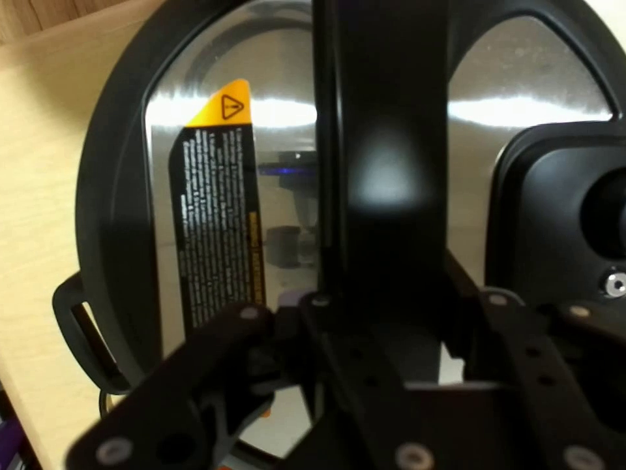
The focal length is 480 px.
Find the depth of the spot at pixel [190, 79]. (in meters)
About 0.176m from the camera.
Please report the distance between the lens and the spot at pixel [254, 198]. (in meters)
It's about 0.179m away.
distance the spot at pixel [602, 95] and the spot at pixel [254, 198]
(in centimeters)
I get 14.1cm.
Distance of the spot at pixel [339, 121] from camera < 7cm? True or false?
False.
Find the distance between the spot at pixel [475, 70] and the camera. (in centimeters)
The camera is 18.3cm from the spot at pixel [475, 70].
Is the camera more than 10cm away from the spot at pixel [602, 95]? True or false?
True.
